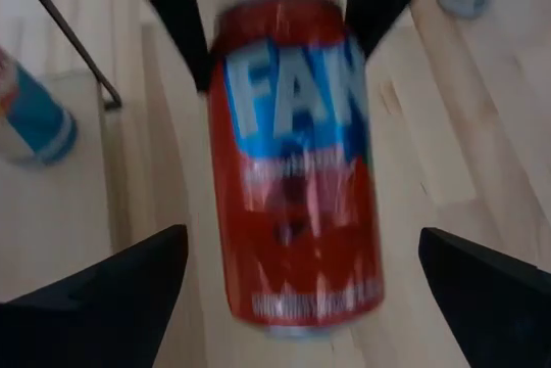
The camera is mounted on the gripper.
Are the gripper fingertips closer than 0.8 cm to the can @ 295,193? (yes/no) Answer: No
